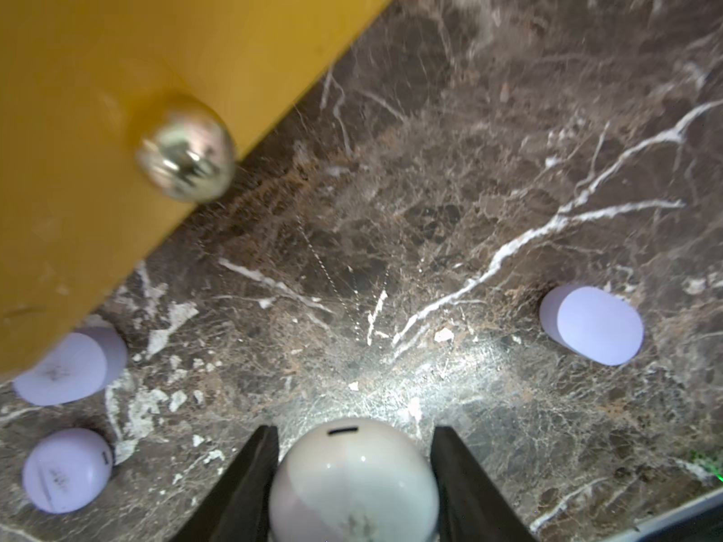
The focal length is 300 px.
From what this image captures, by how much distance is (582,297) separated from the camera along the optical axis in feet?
0.65

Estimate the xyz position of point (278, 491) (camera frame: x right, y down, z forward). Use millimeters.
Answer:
(-22, 54, 79)

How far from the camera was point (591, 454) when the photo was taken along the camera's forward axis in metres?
0.23

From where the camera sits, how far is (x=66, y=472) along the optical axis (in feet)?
0.63

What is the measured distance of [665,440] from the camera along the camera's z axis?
0.762ft

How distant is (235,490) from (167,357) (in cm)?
18.1

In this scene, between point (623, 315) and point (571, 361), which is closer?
point (623, 315)

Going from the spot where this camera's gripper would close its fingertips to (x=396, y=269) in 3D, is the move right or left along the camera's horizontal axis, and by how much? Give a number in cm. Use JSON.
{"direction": "right", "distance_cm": 2.6}

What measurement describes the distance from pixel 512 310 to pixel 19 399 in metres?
0.35

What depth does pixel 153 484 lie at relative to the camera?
215 mm

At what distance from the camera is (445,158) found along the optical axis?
0.21 meters

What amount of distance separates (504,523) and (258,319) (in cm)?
18.3

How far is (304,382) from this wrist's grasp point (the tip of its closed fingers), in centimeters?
12.9

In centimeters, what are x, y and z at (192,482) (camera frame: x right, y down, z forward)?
(-12.2, 14.2, 21.6)

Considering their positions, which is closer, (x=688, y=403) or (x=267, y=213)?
(x=267, y=213)

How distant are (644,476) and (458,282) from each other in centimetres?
19.9

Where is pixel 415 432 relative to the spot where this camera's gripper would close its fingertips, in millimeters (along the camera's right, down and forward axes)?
(41, 60, 127)

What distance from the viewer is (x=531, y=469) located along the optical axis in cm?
22.8

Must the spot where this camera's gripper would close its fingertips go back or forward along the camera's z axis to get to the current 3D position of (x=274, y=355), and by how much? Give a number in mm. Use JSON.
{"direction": "forward", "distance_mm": 119}

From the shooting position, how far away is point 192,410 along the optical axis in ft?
0.70

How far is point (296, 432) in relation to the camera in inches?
8.56

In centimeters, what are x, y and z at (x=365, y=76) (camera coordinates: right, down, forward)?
(0.2, -12.5, 20.8)

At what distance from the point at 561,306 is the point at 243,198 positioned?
221 mm

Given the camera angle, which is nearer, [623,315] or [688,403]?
[623,315]

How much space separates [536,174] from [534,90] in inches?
2.14
